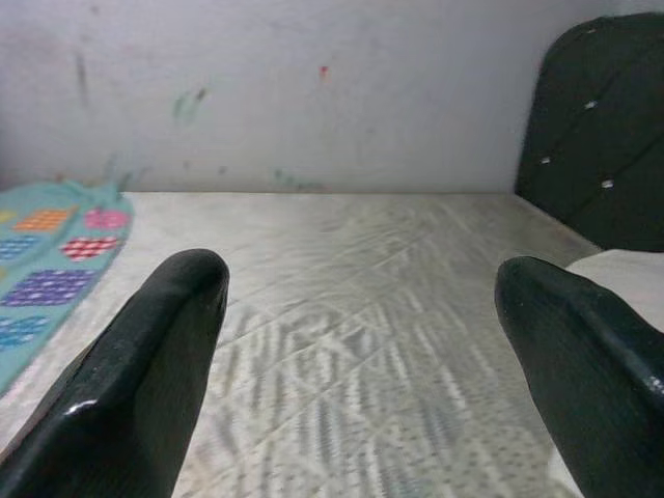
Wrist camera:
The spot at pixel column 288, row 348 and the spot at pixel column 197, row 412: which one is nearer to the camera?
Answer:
The spot at pixel column 197, row 412
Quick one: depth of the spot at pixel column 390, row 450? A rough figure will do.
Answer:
About 53 centimeters
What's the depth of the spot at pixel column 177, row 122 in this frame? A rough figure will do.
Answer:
About 133 centimeters
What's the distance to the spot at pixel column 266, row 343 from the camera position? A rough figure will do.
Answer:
About 71 centimeters
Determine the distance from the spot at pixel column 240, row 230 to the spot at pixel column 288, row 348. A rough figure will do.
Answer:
About 51 centimeters
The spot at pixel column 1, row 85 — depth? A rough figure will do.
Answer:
About 124 centimeters
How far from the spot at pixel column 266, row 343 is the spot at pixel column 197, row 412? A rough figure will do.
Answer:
About 64 centimeters
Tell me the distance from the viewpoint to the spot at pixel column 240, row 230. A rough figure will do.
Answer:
About 112 centimeters
